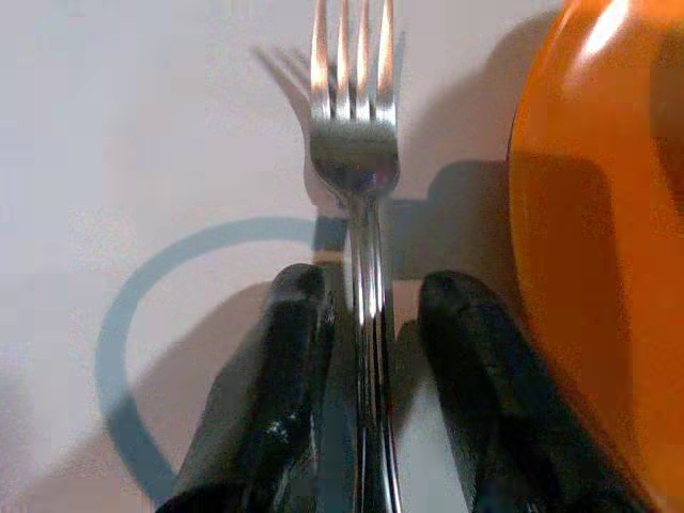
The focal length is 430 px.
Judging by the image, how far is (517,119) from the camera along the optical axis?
0.345 feet

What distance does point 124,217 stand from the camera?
0.355 feet

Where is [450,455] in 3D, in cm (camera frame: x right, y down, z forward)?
(2.2, 4.3, 9.0)

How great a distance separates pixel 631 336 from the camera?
0.334 feet

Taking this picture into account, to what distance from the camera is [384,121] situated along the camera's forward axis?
0.12 metres

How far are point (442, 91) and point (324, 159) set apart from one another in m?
0.04

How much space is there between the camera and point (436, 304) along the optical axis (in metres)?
0.09

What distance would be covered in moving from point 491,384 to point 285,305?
0.04 m

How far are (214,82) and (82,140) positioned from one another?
0.04 metres

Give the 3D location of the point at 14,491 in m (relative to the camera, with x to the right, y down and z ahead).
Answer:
(-0.068, 0.050, 0.089)

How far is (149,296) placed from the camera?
10.3 centimetres

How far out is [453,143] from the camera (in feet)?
0.39

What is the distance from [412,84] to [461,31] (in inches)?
0.98

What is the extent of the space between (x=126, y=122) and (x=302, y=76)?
49 millimetres

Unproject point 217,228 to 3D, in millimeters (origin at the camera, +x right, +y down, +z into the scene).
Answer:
(-32, -6, 109)

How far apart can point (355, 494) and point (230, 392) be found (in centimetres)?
4.4

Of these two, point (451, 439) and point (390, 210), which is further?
point (390, 210)

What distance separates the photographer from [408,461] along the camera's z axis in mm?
88

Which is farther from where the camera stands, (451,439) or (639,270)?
(639,270)

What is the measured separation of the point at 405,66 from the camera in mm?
123

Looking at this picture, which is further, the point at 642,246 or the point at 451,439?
the point at 642,246
